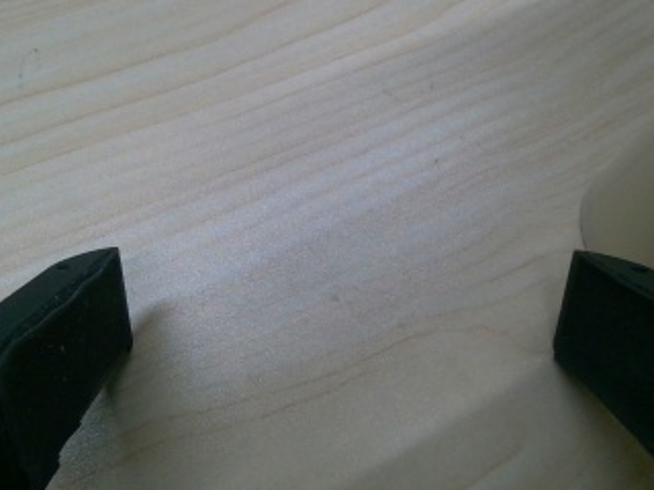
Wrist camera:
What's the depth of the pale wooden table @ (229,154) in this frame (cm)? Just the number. 12.0
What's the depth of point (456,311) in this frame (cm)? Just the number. 10.5
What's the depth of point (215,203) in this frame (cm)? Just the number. 11.3
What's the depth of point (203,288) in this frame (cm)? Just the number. 10.3
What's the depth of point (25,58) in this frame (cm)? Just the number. 13.2
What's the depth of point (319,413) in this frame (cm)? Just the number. 9.3
